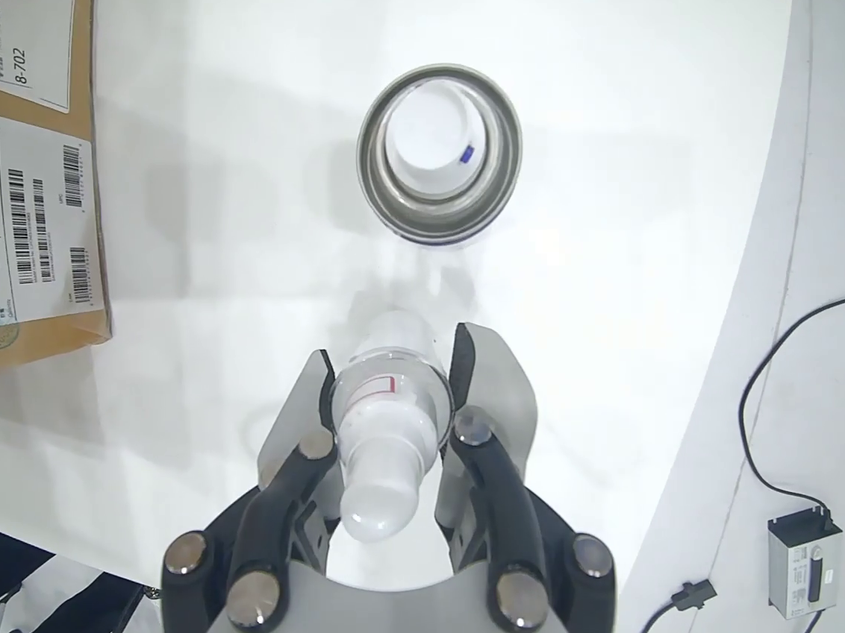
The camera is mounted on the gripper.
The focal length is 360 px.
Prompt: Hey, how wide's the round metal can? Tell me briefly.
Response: Just about 0.042 m.

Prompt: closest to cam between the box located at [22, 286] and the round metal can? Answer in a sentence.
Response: The round metal can is in front.

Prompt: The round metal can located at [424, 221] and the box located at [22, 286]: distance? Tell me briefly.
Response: roughly 0.220 m

